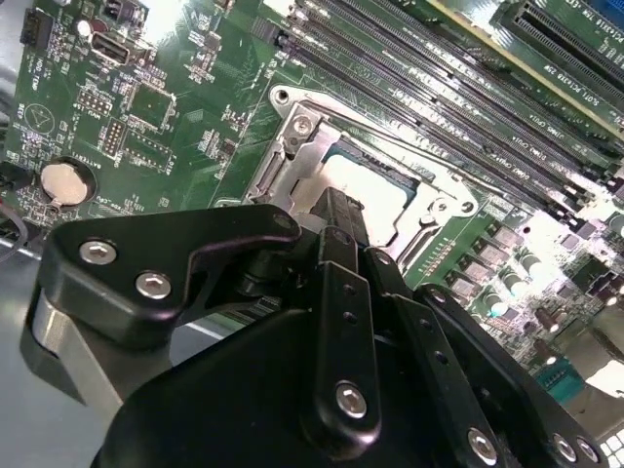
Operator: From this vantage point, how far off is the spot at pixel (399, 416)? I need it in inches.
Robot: Around 2.9 in.
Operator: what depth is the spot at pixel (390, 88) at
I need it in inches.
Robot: The depth is 6.0 in.
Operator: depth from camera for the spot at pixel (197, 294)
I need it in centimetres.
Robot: Roughly 9.4 cm.
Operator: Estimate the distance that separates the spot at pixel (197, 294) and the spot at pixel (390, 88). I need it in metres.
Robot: Estimated: 0.110 m.
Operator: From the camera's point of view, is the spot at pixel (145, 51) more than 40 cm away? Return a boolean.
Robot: False
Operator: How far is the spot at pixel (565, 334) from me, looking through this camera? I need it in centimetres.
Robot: 20.5 cm, roughly.
